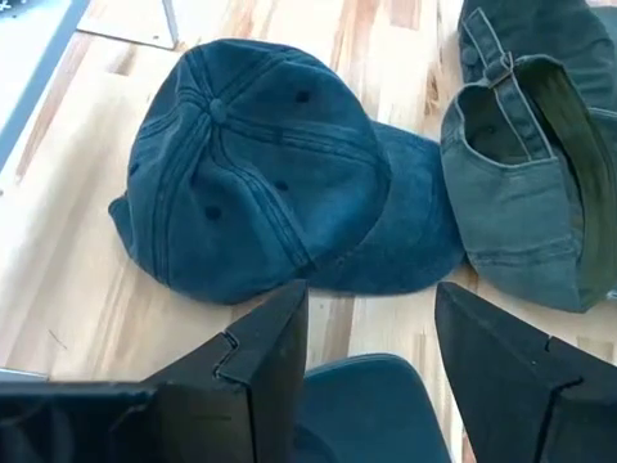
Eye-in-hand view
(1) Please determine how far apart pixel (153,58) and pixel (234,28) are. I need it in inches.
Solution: 3 in
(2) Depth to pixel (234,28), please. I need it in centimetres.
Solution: 41 cm
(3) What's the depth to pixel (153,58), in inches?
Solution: 15 in
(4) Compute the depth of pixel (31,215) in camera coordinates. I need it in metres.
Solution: 0.32 m
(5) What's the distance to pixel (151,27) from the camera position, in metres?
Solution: 0.40 m
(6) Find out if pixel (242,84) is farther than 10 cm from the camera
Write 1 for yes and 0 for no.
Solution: 1
